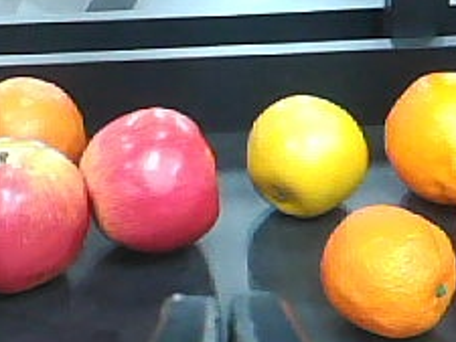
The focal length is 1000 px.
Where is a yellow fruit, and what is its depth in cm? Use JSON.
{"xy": [309, 152], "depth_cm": 66.5}
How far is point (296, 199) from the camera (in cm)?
67.6
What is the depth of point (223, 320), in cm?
48.2
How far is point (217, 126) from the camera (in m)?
0.838
